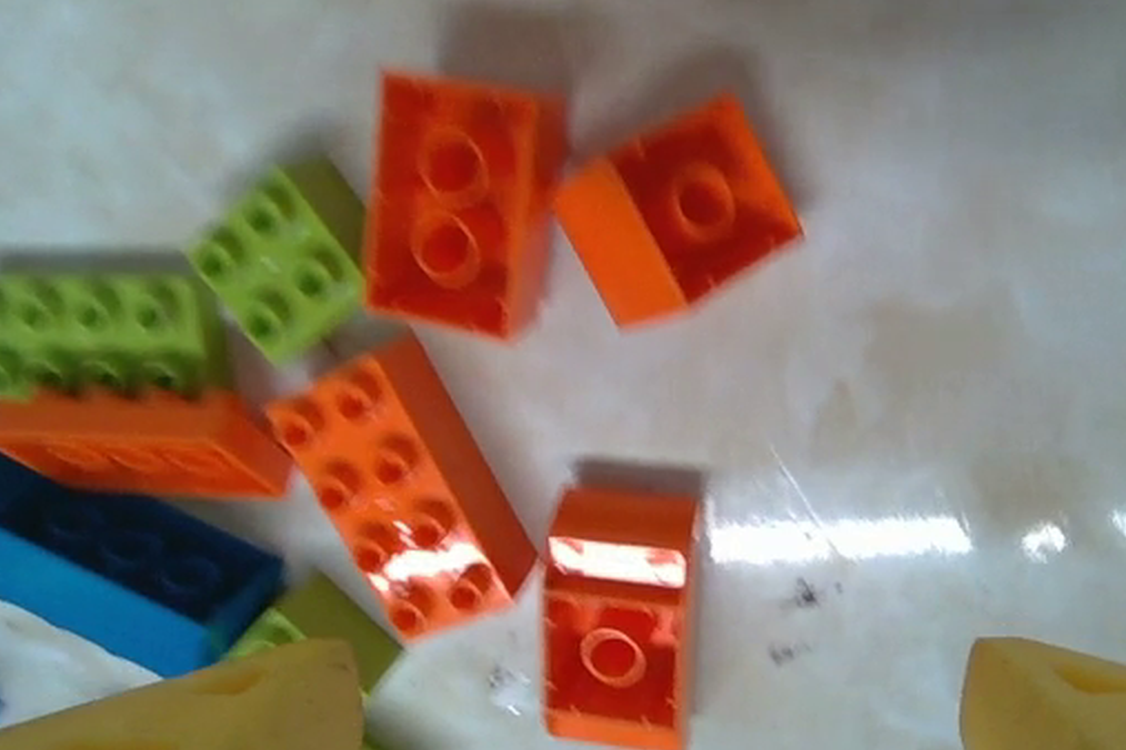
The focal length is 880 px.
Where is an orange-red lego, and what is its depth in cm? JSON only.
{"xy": [469, 154], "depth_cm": 16.8}
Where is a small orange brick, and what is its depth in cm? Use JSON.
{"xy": [154, 442], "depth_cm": 18.8}
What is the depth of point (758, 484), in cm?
19.5
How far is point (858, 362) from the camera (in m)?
0.184
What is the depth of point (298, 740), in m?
0.079
